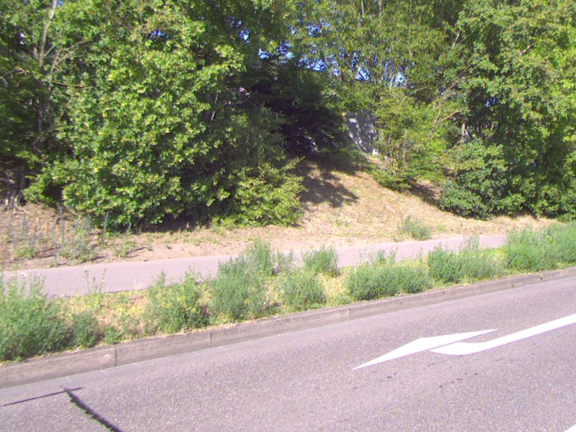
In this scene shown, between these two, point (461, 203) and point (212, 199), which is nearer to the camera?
point (212, 199)

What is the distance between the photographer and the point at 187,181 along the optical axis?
11536mm

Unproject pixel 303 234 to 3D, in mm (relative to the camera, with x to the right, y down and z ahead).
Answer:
(353, 390, 12726)

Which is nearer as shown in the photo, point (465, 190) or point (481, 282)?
point (481, 282)

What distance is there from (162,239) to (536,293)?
6.60 metres

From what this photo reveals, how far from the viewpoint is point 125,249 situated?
9717 mm

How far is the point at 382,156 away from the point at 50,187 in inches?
479

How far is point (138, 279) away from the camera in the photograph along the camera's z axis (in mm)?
7870

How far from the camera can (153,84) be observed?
33.9ft

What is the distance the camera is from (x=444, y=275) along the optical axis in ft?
28.6

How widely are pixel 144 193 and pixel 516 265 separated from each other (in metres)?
6.95

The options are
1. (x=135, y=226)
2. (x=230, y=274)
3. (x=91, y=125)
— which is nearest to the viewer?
(x=230, y=274)

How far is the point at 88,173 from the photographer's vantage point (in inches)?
403

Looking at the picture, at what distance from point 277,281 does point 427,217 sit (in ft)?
32.1

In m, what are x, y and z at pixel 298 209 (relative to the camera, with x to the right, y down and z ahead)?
(0.25, -0.16, 13.58)

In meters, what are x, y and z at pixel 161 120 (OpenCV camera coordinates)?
(-2.30, -1.67, 10.16)

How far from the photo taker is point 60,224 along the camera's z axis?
402 inches

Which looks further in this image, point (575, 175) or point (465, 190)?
point (575, 175)

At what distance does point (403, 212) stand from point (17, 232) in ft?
36.0

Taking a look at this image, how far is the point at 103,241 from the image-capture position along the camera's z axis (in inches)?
386

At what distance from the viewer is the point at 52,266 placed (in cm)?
870

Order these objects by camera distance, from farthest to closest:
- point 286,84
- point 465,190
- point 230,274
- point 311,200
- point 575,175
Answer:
point 575,175, point 465,190, point 286,84, point 311,200, point 230,274

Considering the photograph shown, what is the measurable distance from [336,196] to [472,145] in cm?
506
